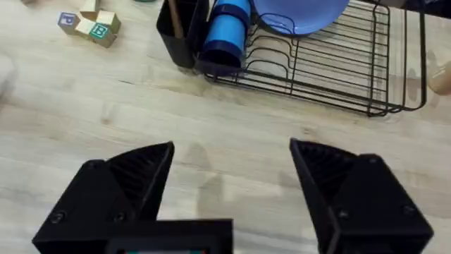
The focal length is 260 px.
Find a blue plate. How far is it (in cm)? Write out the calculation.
Location: (294, 17)
Opposite edges: (261, 17), (337, 17)
Size in the image = 337 - 261 = 76 px
True size ≈ 14.6 cm
Depth = focal length × true size / size in the image = 260 × 14.6 / 76 = 49.9 cm
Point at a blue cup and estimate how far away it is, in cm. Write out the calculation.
Location: (223, 49)
Opposite edges: (220, 63), (231, 15)
Size in the image = √((231 - 220)² + (63 - 15)²) = 49 px
True size ≈ 8.6 cm
Depth = focal length × true size / size in the image = 260 × 8.6 / 49 = 45.6 cm
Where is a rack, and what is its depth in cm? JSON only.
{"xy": [326, 67], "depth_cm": 53.7}
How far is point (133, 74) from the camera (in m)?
0.507
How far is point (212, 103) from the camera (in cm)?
49.9
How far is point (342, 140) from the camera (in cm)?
49.2
